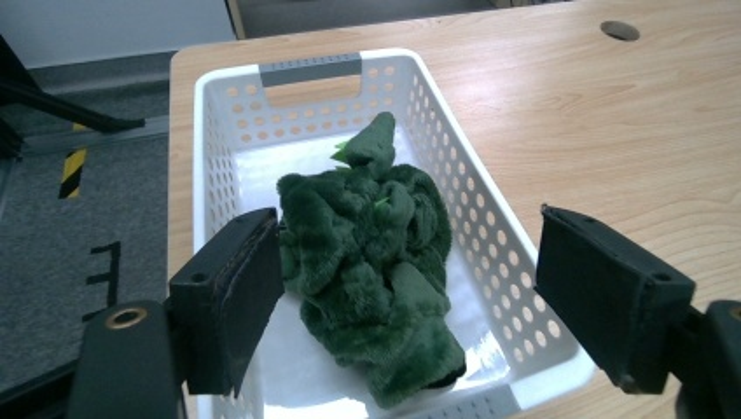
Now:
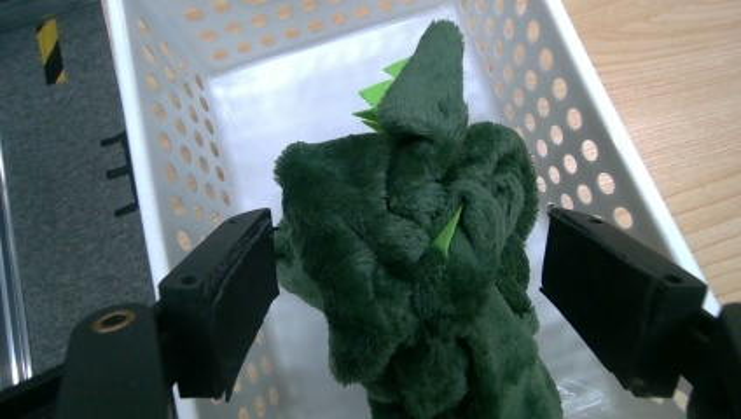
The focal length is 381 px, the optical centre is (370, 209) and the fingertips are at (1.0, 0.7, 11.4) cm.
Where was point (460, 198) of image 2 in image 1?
[388, 189]
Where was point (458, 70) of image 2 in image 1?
[390, 130]
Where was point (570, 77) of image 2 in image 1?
[457, 146]
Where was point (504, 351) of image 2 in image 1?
[417, 295]
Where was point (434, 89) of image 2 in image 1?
[376, 137]
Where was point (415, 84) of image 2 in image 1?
[366, 136]
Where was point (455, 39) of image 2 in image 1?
[390, 117]
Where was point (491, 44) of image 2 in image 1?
[421, 141]
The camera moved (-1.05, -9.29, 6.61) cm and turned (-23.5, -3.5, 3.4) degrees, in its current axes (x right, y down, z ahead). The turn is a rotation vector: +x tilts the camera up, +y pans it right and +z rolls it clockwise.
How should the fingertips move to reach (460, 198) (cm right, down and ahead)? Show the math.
In image 1: (388, 189)
Lens distortion: small
With the camera's turn undone = (388, 189) rotated by (23.5, 3.5, -3.4) degrees = (409, 16)
Disparity in y = 16 - 198 = -182 px
Pixels from centre = 16 - 209 = -193 px
Depth = (focal length * move down - pixels from centre * move ahead) / disparity = (381 * (-9.29) - (-193) * 6.61) / (-182) = (-3539.49 - (-1275.73)) / (-182) = -2263.76 / (-182) = 12.4 cm
Right of the camera = (x - centre x) * depth / focal length = (460 - 370) * 12.4 / 381 = 2.9 cm
Down from the camera = (y - centre y) * depth / focal length = (198 - 209) * 12.4 / 381 = -0.4 cm
From the fingertips = (right, down, depth) - fingertips = (2.9, -0.4, 12.4) - (1.0, 0.7, 11.4) = (1.9, -1.1, 1.0) cm
Between the fingers? maybe
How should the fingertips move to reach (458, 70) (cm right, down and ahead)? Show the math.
In image 1: (390, 130)
Lens distortion: small
With the camera's turn undone = (390, 130) rotated by (23.5, 3.5, -3.4) degrees = (409, -63)
Disparity in y = -63 - 70 = -133 px
Pixels from centre = -63 - 209 = -272 px
Depth = (focal length * move down - pixels from centre * move ahead) / disparity = (381 * (-9.29) - (-272) * 6.61) / (-133) = (-3539.49 - (-1797.92)) / (-133) = -1741.57 / (-133) = 13.1 cm
Right of the camera = (x - centre x) * depth / focal length = (458 - 370) * 13.1 / 381 = 3.0 cm
Down from the camera = (y - centre y) * depth / focal length = (70 - 209) * 13.1 / 381 = -4.8 cm
From the fingertips = (right, down, depth) - fingertips = (3.0, -4.8, 13.1) - (1.0, 0.7, 11.4) = (2.0, -5.5, 1.7) cm
Between the fingers? no
